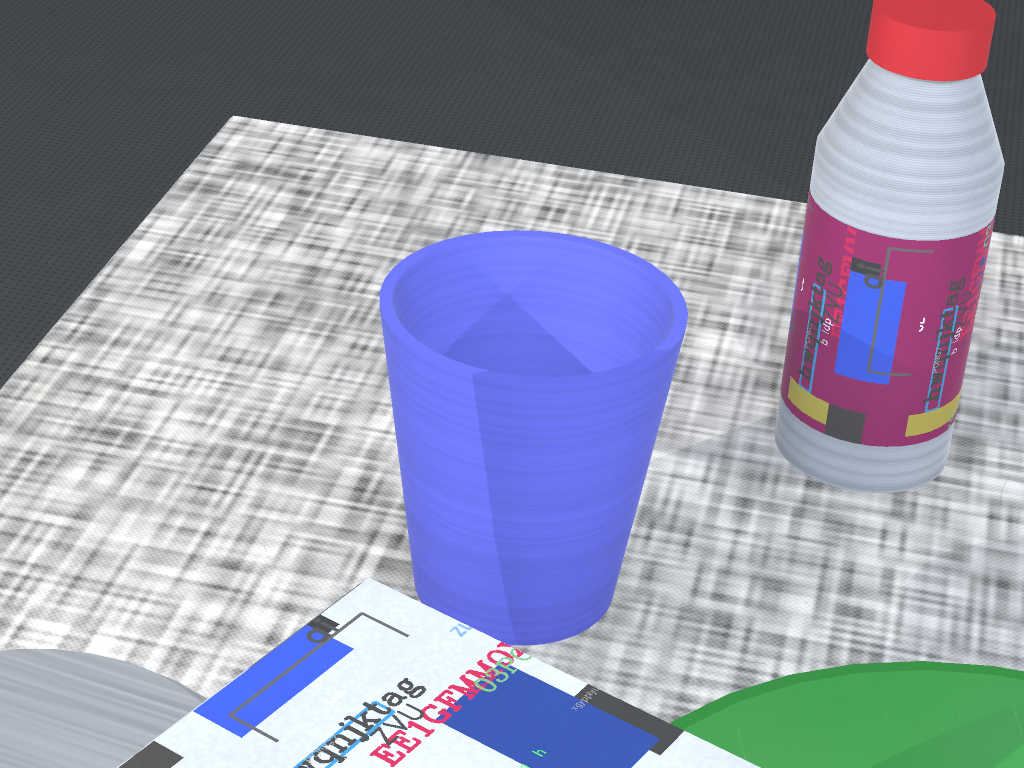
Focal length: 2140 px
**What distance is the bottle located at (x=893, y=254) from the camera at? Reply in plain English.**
From where the picture was taken, the bottle located at (x=893, y=254) is about 53.6cm away.

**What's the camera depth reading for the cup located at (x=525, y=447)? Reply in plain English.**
From where the picture was taken, the cup located at (x=525, y=447) is about 47.0cm away.

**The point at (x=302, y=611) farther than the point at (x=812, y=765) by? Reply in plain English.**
The additional distance from the camera to the point at (x=302, y=611), beyond the point at (x=812, y=765), is 7.1cm.

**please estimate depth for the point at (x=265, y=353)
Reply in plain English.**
The point at (x=265, y=353) sits 61.7cm from the camera.

